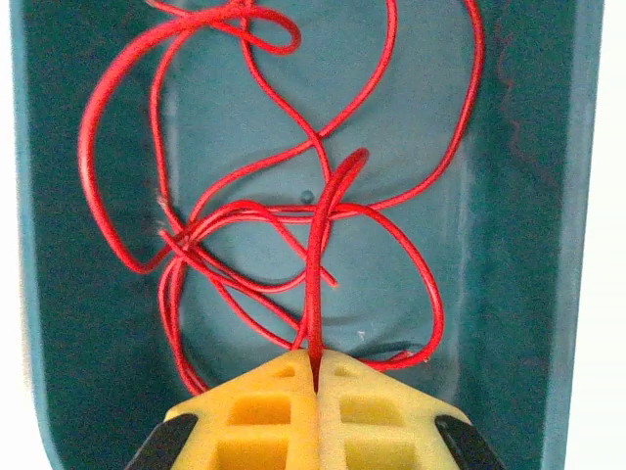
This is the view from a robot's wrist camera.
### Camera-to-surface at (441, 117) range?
15.1cm

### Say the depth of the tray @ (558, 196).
9.2cm

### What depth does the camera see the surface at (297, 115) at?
16.1cm

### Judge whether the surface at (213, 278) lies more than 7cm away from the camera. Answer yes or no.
yes

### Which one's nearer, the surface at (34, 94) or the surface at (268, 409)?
the surface at (268, 409)

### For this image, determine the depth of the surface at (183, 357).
18.4cm

